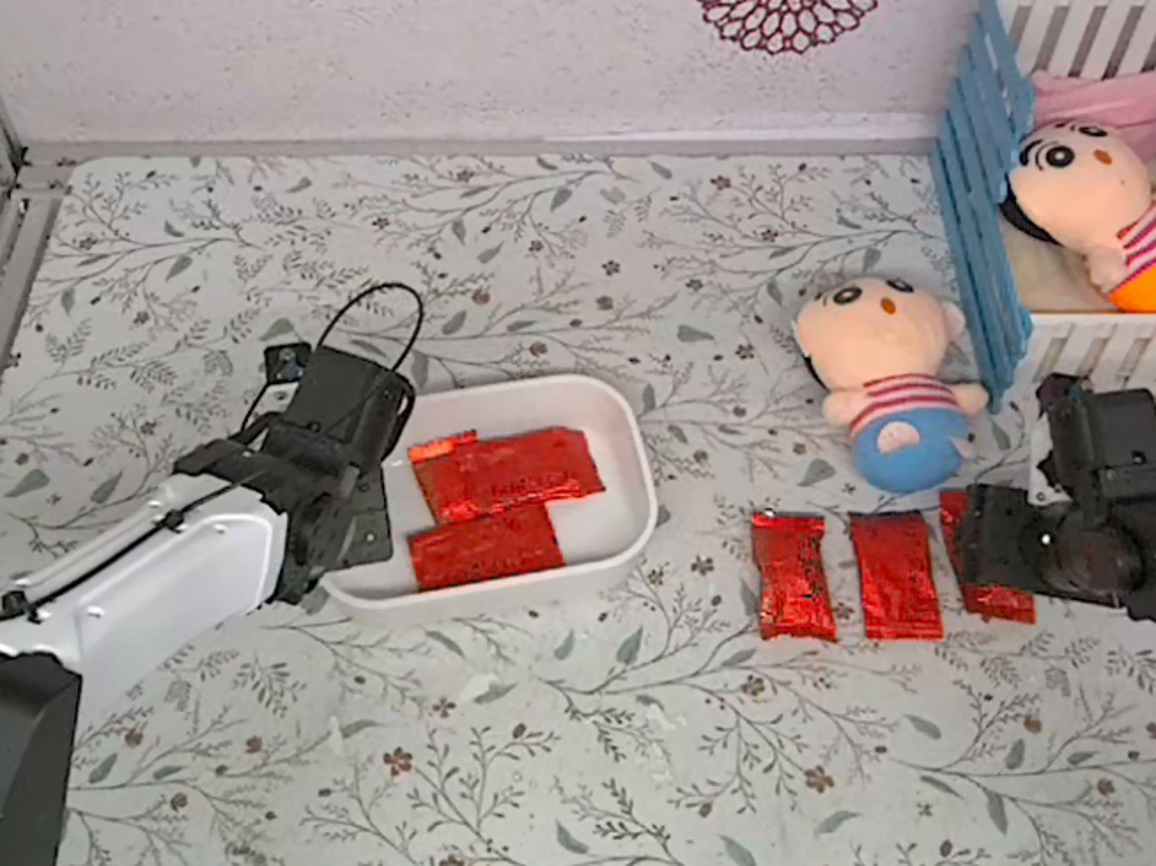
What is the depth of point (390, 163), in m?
1.24
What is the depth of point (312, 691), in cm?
91.4
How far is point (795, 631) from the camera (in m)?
0.93
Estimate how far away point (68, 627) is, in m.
0.51
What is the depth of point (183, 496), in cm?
62.1
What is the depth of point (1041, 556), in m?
0.84
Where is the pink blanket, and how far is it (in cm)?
(1146, 110), 111.7 cm
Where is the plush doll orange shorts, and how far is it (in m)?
(1089, 192), 1.030 m
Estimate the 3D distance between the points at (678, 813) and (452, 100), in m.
0.67
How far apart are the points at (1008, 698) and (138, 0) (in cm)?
89.5
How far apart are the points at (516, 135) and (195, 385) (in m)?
0.39
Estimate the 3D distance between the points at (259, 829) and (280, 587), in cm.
28.7
